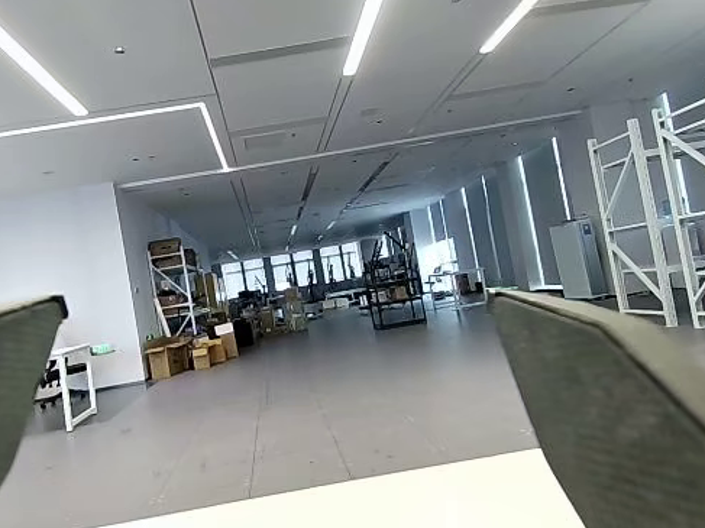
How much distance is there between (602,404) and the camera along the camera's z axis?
65mm

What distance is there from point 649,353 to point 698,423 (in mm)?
11

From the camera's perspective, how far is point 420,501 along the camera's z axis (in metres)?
0.437

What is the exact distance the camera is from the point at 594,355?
0.066m

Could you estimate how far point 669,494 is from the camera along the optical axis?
55 millimetres

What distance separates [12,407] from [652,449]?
9.7cm

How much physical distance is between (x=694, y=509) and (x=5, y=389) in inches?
3.86

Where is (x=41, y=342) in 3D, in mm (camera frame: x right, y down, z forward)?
(-60, 15, 79)

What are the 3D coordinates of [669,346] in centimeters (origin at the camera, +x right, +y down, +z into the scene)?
(4.1, 1.1, 6.1)

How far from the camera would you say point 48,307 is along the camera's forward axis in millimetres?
80

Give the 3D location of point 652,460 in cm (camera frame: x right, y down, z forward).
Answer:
(3.7, 2.5, 5.7)

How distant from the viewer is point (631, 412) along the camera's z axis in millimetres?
60

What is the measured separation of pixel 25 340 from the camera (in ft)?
0.241

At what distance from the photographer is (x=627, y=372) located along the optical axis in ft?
0.198

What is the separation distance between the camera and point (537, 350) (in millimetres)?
79
